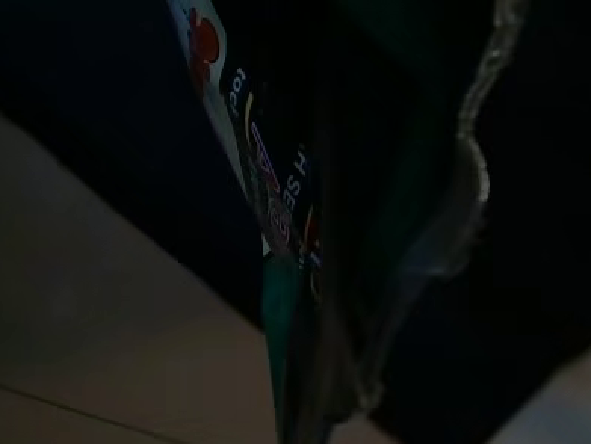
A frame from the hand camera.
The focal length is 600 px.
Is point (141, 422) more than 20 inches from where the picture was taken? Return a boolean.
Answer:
True
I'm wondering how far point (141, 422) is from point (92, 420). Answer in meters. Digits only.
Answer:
0.062
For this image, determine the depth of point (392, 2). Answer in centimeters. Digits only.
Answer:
7.5
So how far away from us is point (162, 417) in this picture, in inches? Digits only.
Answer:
29.8
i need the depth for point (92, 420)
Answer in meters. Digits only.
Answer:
0.752
